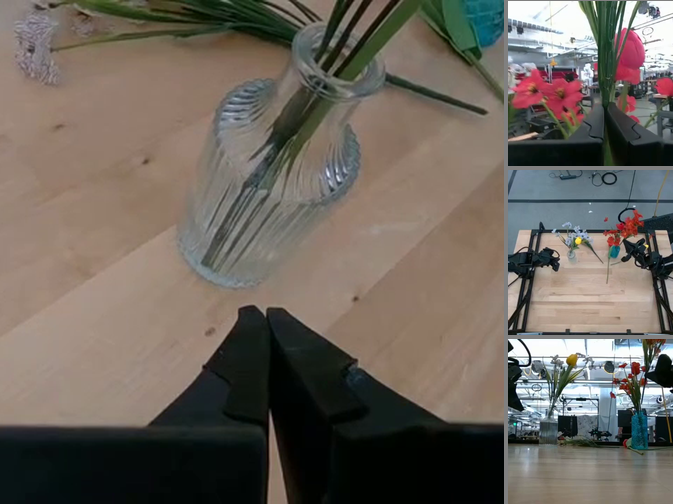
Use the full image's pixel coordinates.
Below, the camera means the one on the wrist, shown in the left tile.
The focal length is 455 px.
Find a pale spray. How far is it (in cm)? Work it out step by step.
Position in the image: (34, 41)
Opposite edges: (18, 45), (51, 43)
Span in pixels = √((51 - 18)² + (45 - 43)²) = 33 px
Physical span ≈ 2.0 cm
Distance from the camera = focal length · physical span / span in pixels = 455 · 2.0 / 33 = 27.6 cm
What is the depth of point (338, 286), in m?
0.26
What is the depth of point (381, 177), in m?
0.30
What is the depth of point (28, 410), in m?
0.19
